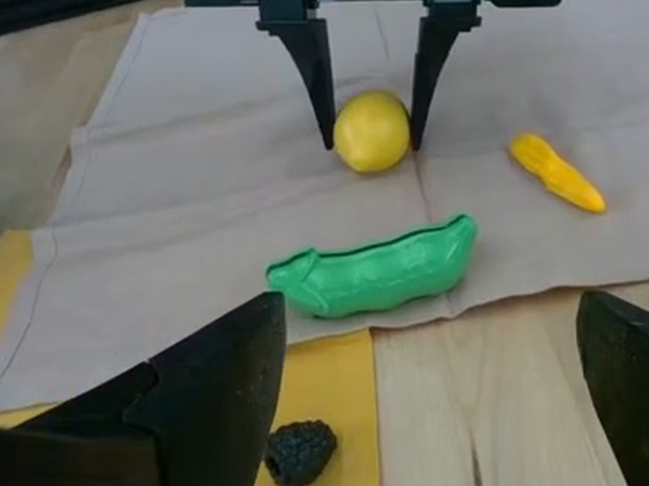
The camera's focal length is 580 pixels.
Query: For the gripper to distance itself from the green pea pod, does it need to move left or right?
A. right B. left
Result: A. right
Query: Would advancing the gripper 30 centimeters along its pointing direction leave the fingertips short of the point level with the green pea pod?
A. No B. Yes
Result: A. No
